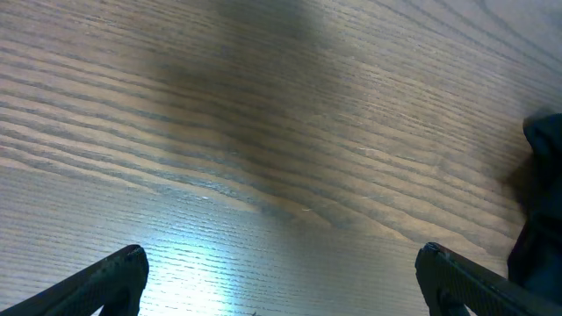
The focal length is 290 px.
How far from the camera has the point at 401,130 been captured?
25.2 cm

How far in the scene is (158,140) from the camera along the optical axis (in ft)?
0.68

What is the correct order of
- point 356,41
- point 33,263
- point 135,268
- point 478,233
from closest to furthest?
point 135,268 → point 33,263 → point 356,41 → point 478,233

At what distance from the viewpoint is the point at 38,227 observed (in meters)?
0.19

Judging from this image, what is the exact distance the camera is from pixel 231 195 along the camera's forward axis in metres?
0.22

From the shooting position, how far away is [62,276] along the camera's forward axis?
193 mm

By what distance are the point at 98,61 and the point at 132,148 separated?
0.216 feet

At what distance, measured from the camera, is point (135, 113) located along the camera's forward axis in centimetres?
20.5

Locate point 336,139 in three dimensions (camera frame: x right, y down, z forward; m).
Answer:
(0.044, -0.016, 0.238)

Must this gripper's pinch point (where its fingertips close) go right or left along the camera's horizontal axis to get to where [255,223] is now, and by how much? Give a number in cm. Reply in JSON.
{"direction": "left", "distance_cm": 2.1}

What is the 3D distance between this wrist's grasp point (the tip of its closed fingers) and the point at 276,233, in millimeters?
133

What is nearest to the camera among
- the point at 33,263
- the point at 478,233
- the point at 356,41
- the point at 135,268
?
the point at 135,268

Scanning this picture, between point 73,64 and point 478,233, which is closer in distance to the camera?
point 73,64

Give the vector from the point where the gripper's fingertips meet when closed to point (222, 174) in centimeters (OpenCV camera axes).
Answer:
(-4.6, -2.2, 12.2)

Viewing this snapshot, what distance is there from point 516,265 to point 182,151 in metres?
0.33

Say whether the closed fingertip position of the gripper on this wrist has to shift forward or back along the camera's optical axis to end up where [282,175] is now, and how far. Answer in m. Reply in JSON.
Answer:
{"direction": "forward", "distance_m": 0.132}

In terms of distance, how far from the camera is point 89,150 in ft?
0.65

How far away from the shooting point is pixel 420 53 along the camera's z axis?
10.16 inches

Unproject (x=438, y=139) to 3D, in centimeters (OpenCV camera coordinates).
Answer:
(14.2, -1.8, 26.0)

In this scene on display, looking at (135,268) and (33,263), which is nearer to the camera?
(135,268)

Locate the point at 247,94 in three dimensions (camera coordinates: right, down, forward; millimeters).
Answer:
(-29, -50, 223)

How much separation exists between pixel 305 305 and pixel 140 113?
0.640 feet

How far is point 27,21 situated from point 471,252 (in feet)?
1.32

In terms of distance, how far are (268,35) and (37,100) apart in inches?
6.69

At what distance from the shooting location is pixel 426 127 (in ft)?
0.84

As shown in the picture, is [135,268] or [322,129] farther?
[322,129]

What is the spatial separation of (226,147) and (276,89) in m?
0.06
